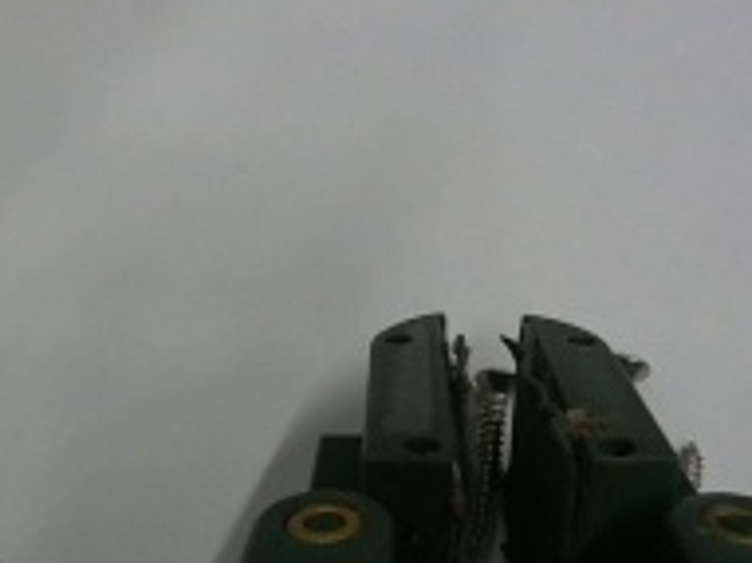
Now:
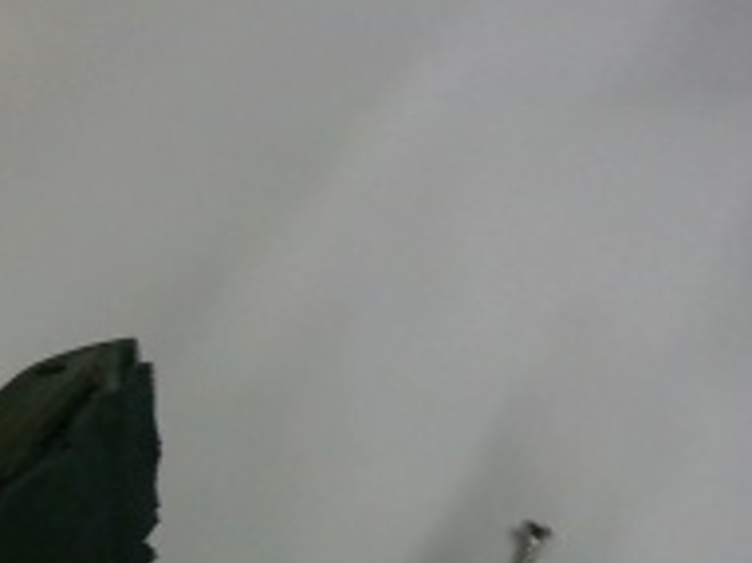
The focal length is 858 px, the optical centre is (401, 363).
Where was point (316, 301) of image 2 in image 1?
[259, 79]
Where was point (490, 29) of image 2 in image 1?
out of view
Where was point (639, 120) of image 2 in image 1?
out of view
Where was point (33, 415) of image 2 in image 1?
on the gripper
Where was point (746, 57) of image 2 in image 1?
out of view
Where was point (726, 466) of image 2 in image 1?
out of view
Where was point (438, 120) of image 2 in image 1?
out of view
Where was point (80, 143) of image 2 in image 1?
out of view
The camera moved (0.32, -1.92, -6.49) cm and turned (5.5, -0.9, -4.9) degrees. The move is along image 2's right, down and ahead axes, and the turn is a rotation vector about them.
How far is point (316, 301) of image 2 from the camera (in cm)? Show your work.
In image 1: (259, 79)
Lens distortion: small
With the camera's turn undone = (259, 79) rotated by (-5.5, 0.9, 4.9) degrees = (297, 158)
Shift in y = 158 - 301 = -143 px
Pixels from centre = 158 - 363 = -205 px
Depth = (focal length * move down - pixels from centre * move ahead) / shift = (858 * (-1.92) - (-205) * (-6.49)) / (-143) = (-1647.36 - 1330.45) / (-143) = -2977.81 / (-143) = 20.8 cm
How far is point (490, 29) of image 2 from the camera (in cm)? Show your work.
In image 1: out of view, so can't triangulate
Depth ~ 26.8 cm
